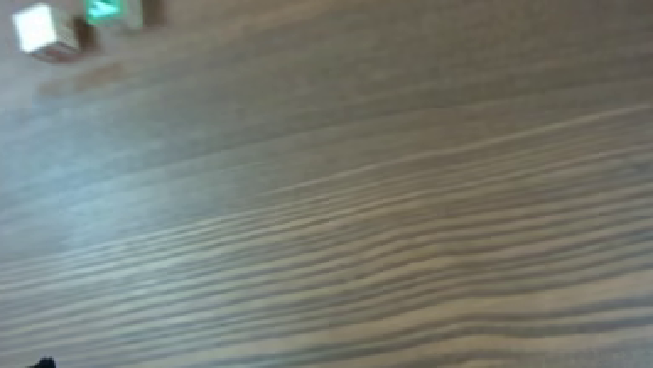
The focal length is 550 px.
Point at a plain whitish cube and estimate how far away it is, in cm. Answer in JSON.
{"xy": [43, 21], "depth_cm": 40.7}
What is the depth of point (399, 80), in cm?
38.4
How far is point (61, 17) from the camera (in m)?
0.42
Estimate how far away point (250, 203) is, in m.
0.40
